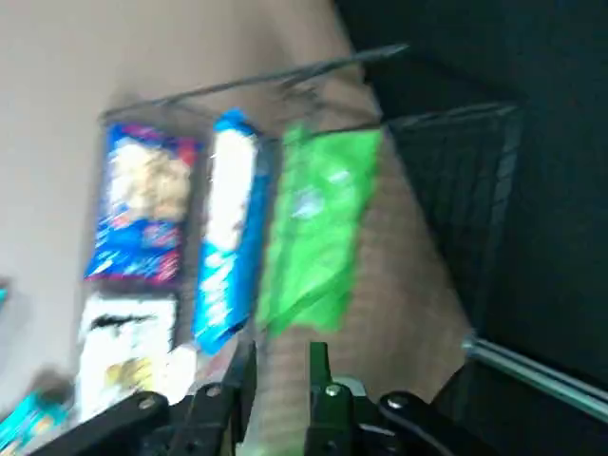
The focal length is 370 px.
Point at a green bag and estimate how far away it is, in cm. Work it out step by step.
Position in the image: (326, 185)
Endpoints: (303, 324), (333, 133)
Apparent span = sqrt((333 - 303)^2 + (324 - 133)^2) = 193 px
Real span: about 10.5 cm
Distance from the camera = focal length * real span / apparent span = 370 * 10.5 / 193 = 20.1 cm
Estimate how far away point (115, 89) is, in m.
0.48
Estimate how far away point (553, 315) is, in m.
0.69
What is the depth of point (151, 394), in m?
0.11
